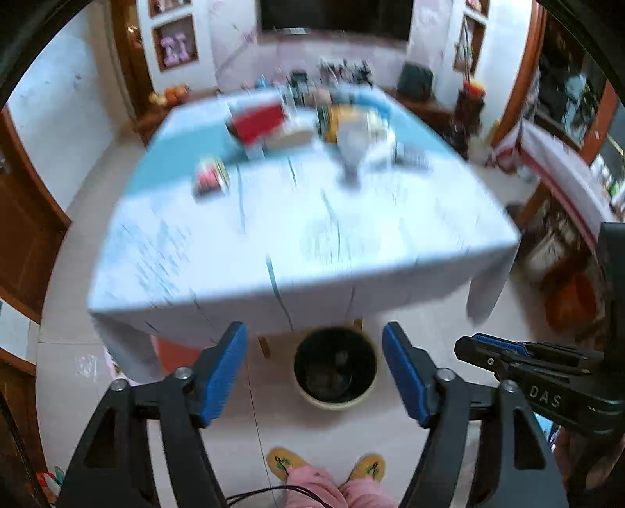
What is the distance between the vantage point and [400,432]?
658mm

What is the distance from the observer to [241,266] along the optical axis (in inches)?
9.83

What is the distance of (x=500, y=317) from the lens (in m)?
0.883

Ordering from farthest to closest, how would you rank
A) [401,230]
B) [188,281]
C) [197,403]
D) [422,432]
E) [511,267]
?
[422,432] → [511,267] → [401,230] → [188,281] → [197,403]

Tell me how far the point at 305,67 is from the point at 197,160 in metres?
1.558

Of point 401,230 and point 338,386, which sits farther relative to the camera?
point 338,386

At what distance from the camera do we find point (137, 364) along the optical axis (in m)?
0.313

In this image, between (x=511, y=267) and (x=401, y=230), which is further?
(x=511, y=267)

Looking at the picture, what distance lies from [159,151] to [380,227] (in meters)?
0.462

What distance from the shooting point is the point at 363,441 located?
2.124 feet

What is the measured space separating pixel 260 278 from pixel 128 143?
2.836 meters

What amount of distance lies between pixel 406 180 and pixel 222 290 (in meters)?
0.302

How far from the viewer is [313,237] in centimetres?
27.2

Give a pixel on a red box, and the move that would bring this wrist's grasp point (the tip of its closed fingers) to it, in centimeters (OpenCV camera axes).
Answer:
(259, 123), offset (-7.8, -24.8, 18.3)

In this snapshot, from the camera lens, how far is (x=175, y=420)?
52 mm

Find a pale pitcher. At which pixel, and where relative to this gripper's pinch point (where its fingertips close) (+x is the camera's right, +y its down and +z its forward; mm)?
(353, 144), offset (55, -190, 153)

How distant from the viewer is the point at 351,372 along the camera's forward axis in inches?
27.87

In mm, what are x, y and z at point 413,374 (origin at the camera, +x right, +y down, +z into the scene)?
(38, 41, 77)

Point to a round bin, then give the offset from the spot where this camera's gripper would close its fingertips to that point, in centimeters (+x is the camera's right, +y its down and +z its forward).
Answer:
(334, 367), offset (7.8, 30.7, 60.9)

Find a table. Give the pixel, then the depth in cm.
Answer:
[391,249], 26.5 cm

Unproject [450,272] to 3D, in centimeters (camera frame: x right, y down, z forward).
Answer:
(19.3, 1.2, 29.4)
